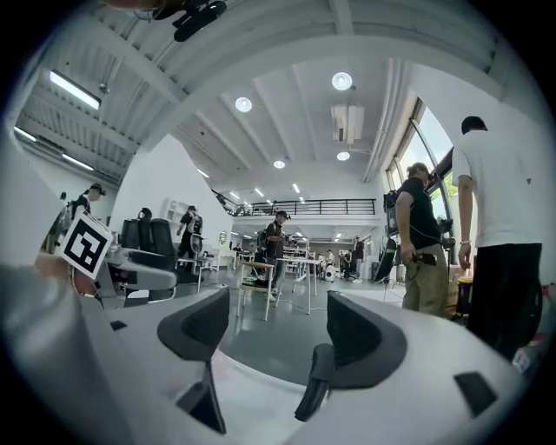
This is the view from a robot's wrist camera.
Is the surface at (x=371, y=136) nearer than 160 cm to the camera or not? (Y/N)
N
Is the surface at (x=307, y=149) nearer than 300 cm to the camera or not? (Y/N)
N
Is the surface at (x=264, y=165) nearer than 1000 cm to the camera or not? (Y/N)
Y
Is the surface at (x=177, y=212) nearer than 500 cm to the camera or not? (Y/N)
Y
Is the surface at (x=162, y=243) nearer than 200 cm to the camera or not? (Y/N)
Y
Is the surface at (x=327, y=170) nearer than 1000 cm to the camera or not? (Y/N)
Y
